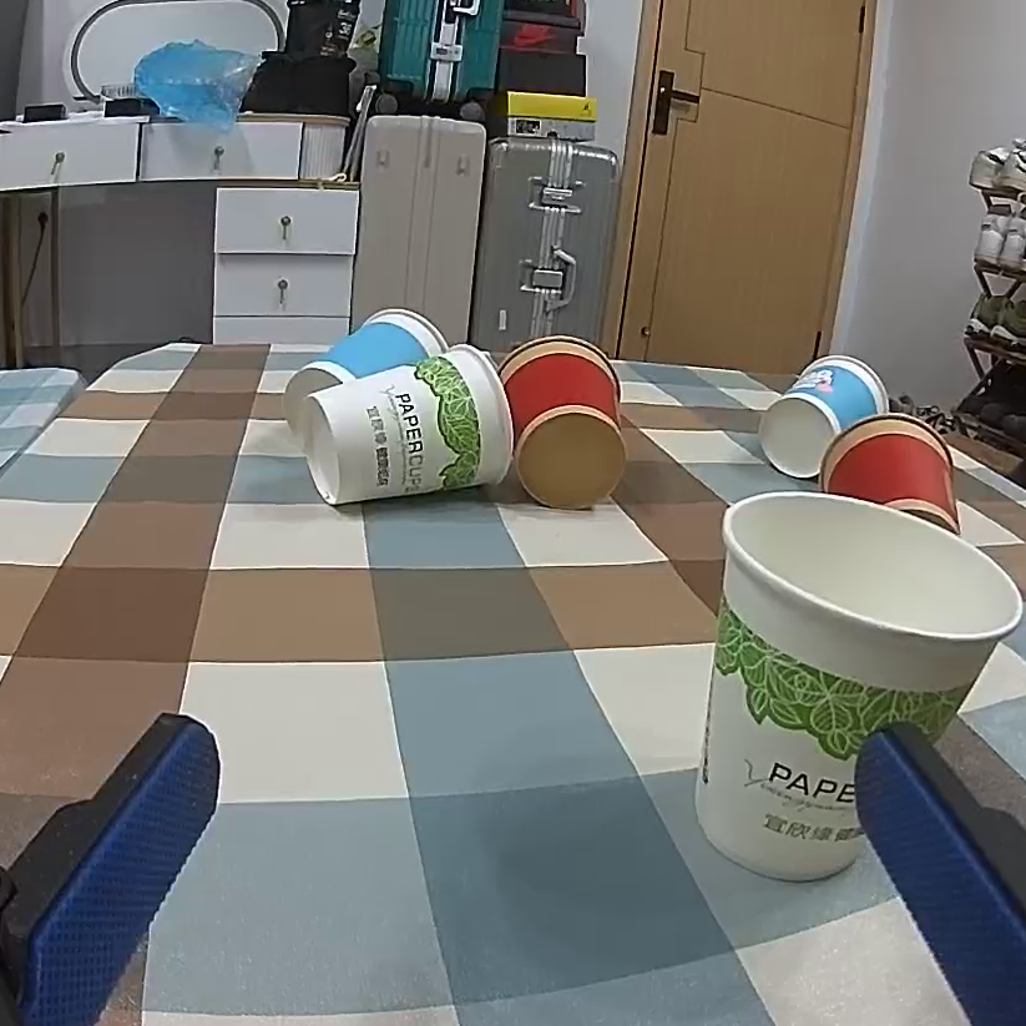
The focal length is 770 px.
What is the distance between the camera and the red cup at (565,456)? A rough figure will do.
0.43 m

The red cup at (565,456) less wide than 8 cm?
yes

